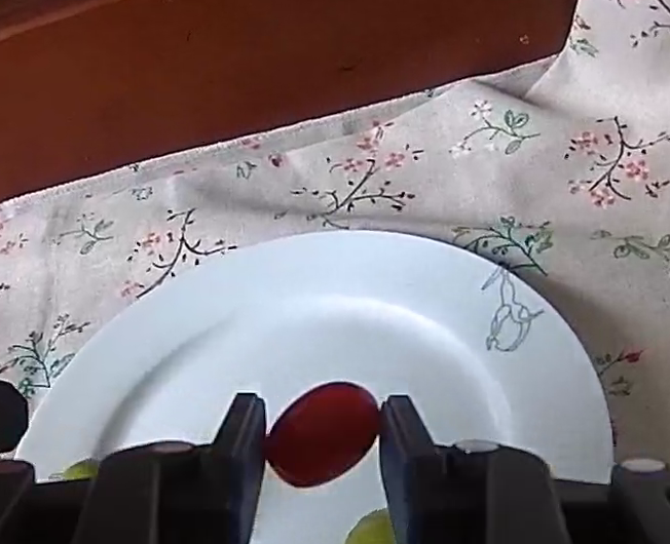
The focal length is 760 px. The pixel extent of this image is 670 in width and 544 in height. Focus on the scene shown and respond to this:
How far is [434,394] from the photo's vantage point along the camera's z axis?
0.258 meters

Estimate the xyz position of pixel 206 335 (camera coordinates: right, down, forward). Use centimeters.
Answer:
(-5.1, 2.5, 29.9)

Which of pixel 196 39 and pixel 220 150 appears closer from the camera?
pixel 196 39

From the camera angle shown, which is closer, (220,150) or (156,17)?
(156,17)

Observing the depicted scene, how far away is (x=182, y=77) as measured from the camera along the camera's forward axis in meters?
0.355

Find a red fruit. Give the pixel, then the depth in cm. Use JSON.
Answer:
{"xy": [322, 433], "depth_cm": 14.0}

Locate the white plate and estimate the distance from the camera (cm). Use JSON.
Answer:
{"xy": [431, 333], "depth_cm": 27.4}

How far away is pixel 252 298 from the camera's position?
305mm

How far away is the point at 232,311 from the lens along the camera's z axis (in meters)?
0.302

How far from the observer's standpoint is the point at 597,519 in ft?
0.292

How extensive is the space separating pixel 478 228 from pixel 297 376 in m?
0.095

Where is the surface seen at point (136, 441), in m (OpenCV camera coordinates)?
(-0.073, 0.063, 0.270)

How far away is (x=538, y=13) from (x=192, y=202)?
189 mm

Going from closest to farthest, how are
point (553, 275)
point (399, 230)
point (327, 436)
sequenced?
1. point (327, 436)
2. point (553, 275)
3. point (399, 230)

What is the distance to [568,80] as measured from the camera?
0.353 metres

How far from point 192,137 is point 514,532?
33.0 centimetres

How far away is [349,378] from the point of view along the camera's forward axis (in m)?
0.272

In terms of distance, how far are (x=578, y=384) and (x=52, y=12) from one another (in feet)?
0.901

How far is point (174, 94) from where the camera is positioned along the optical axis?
36.2 centimetres
